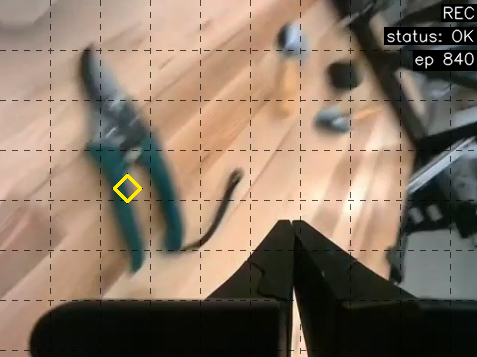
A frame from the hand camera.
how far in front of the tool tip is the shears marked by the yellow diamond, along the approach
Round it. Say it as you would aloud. fourteen centimetres
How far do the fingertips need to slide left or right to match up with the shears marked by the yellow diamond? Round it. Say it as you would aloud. twelve centimetres left
